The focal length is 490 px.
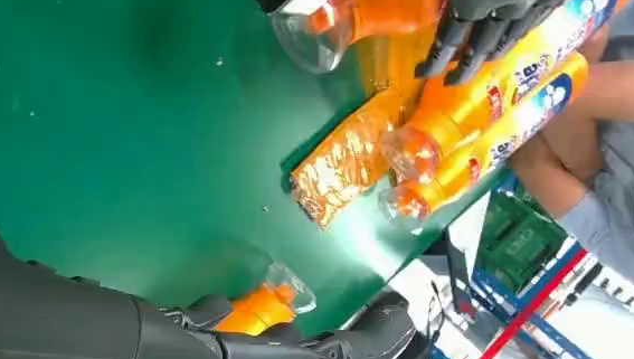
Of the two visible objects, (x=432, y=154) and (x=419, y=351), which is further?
(x=419, y=351)

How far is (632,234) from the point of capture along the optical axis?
829mm

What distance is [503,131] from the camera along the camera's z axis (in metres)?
0.56

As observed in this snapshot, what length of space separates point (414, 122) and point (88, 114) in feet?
0.99

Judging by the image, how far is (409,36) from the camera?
0.44 m

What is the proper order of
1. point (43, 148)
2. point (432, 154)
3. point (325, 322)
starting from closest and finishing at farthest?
point (43, 148)
point (432, 154)
point (325, 322)

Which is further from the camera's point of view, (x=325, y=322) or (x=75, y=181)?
(x=325, y=322)

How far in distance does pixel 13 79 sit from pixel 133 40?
65 millimetres

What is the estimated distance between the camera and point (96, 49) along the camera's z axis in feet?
0.84

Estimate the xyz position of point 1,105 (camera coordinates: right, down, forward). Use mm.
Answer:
(-160, -38, 237)

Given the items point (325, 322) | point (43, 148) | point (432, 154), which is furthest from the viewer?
point (325, 322)

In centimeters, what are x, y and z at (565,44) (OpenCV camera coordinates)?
(23.8, -13.0, 48.5)

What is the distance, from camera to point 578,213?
2.819ft

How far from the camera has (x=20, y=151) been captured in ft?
0.85

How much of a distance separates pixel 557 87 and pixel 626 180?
11.34 inches

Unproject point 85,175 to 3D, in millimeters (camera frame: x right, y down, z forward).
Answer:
(-146, -3, 297)

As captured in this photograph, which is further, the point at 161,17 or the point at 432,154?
the point at 432,154

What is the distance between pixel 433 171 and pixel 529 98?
181 mm

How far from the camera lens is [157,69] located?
11.36 inches

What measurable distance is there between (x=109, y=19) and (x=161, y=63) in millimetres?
43

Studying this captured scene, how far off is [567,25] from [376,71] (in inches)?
7.56

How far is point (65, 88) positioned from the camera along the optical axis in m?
0.26

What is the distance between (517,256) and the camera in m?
2.74
